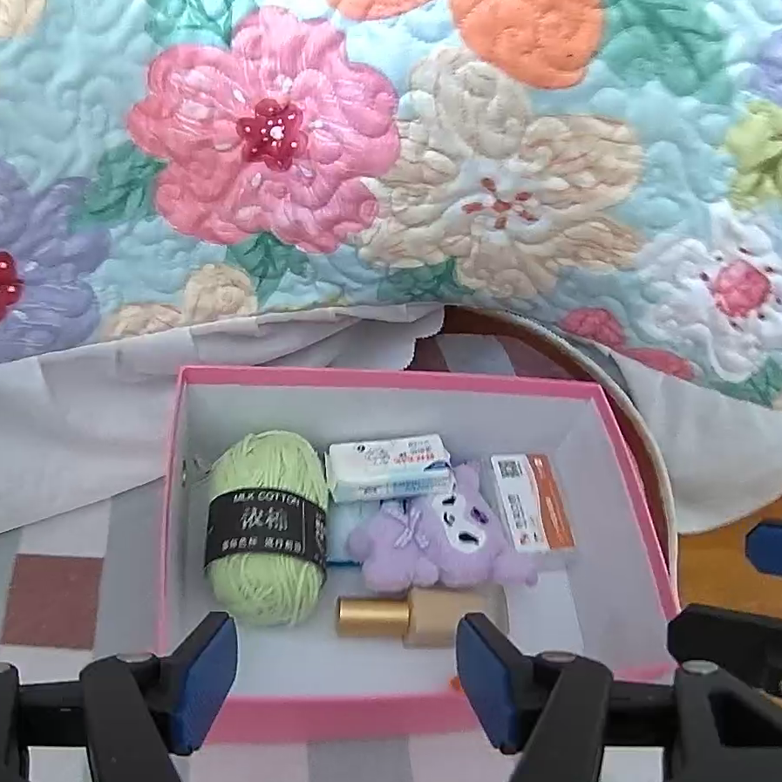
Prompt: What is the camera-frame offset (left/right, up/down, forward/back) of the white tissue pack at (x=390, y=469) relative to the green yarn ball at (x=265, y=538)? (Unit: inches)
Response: right by 2.6 in, up by 1.4 in, forward by 2.0 in

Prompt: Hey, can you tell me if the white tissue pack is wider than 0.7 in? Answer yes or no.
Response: yes

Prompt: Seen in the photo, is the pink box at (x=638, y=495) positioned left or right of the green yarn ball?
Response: right

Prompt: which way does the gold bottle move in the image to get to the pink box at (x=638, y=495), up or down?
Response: up

